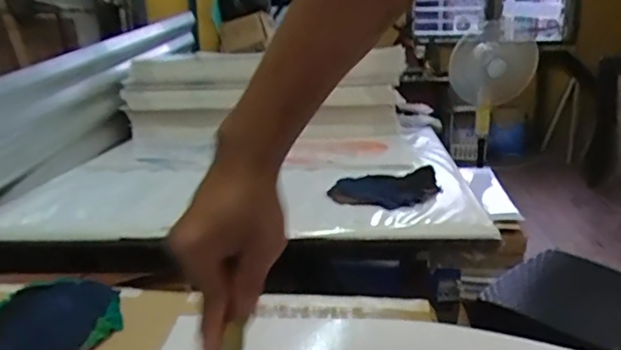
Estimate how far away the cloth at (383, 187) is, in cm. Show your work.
Opposite edges: (328, 197), (436, 180)
Physical size ~ 19.9 cm
Apparent size = sqrt((436 - 328)**2 + (197 - 180)**2) = 109 px
Focal length ~ 550 px
Distance = focal length * physical size / apparent size = 550 * 19.9 / 109 = 100.4 cm
